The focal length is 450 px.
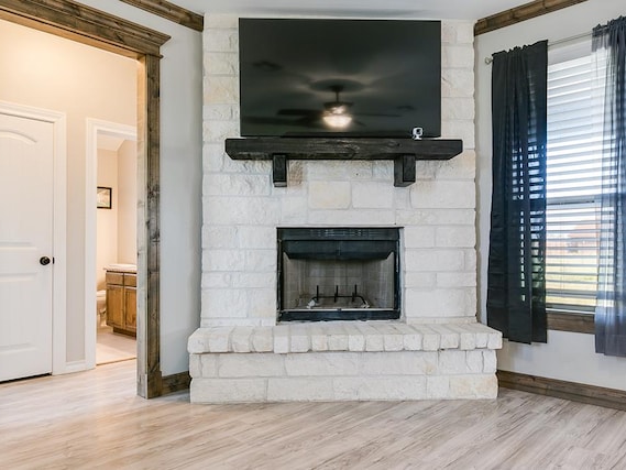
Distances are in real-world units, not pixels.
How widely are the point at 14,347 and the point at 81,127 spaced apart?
1809mm

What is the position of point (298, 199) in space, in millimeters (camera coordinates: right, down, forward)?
(-99, -246, 3116)

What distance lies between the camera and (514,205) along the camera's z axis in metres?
2.98

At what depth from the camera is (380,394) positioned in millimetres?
2805

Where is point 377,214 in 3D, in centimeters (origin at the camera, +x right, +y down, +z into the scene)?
(46, -15, 314)

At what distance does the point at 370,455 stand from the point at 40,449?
1568 mm

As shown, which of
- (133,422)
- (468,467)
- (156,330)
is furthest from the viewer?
(156,330)

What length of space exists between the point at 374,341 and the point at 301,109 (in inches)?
62.5

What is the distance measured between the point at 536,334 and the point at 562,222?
0.75 metres

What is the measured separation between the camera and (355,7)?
3015mm

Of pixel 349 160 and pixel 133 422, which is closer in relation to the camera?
pixel 133 422

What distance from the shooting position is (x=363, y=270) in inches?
132

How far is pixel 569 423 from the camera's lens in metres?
2.45

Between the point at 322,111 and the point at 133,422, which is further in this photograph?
the point at 322,111

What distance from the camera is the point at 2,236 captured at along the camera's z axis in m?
3.34

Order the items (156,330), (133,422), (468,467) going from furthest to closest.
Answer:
(156,330), (133,422), (468,467)

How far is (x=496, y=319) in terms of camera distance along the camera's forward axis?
3.08m

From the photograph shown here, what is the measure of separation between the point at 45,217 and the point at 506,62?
11.9 feet

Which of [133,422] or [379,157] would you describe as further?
[379,157]

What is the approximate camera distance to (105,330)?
5.36m

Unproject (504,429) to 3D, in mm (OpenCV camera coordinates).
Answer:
(1007, 1024, 2343)

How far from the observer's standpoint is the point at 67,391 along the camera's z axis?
309 cm

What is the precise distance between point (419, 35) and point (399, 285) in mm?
1731
